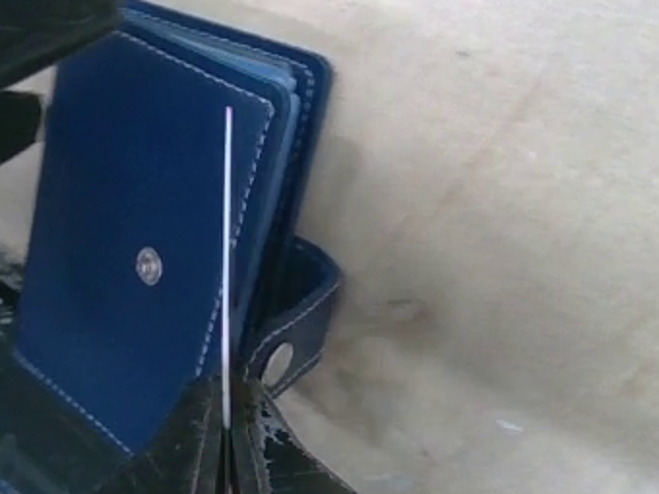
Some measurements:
Operator: As seen in the photo, which lies farther from the camera: the point at column 609, row 303 or the point at column 49, row 138?
Robot: the point at column 49, row 138
Operator: what is distance of the point at column 295, row 80 to the camera
Robot: approx. 17.2 centimetres
Operator: From this vantage point, how far off is the point at column 524, row 357?
Robot: approx. 18.1 centimetres
Operator: Next, the distance between the point at column 22, row 227 and the point at column 396, row 210.
Robot: approx. 12.2 centimetres
Operator: Report the depth value at the point at column 396, row 210.
Robot: approx. 18.7 centimetres
